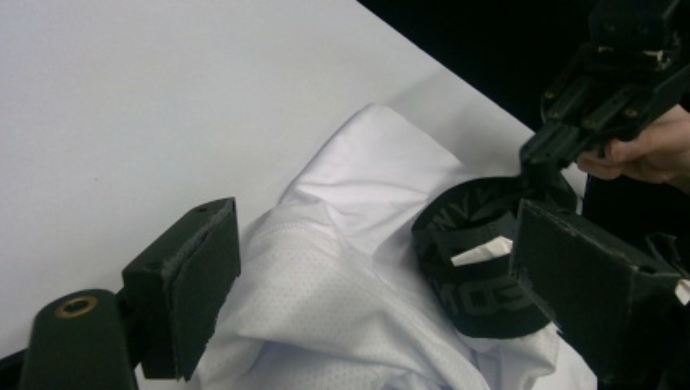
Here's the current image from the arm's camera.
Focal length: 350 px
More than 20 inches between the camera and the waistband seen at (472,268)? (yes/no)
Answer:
no
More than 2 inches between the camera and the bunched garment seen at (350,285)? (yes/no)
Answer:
yes
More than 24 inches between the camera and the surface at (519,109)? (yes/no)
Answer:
no
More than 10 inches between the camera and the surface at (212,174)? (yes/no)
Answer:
no
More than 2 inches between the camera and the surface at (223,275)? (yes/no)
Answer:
yes
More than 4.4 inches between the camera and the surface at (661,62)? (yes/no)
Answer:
yes
